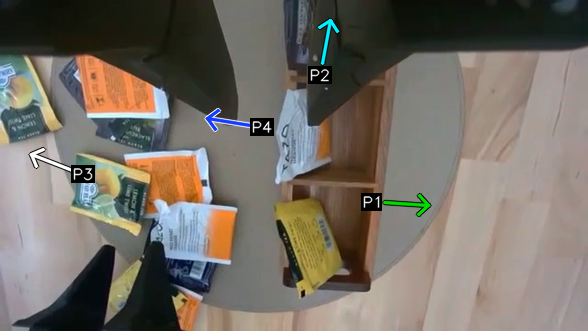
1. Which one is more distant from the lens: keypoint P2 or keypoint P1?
keypoint P1
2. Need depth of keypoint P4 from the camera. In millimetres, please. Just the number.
270
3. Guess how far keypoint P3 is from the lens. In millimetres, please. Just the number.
288
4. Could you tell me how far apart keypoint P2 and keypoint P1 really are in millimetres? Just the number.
257
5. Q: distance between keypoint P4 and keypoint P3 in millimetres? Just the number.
182
